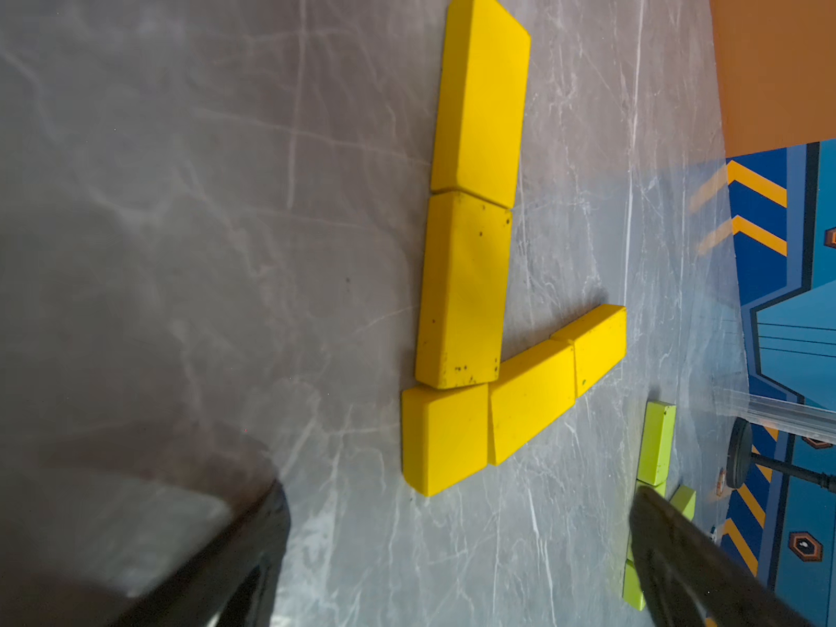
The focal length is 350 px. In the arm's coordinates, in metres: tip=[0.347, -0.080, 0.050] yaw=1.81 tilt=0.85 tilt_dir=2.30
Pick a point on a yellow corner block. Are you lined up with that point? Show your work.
Yellow corner block: pixel (444, 433)
Spot straight below the gripper: (407, 469)
Error right in the picture ≈ 0.010 m
Error up in the picture ≈ 0.009 m
Picture right, in the arm's axes = (cos(yaw), sin(yaw)) = (cos(1.81), sin(1.81)) = (-0.237, 0.972)
Picture up, in the arm's axes = (-sin(yaw), cos(yaw)) = (-0.972, -0.237)
Move = error right × picture right + error up × picture up = 0.010 × (-0.237, 0.972) + 0.009 × (-0.972, -0.237) = (-0.011, 0.008) m
Goal = tip + move = (0.347, -0.080) + (-0.011, 0.008) = (0.336, -0.072) m
Length of the move = √((-0.011)² + 0.008²) = 0.014 m
Lined up (within 0.02 m)? 0.014 < 0.02, so yes
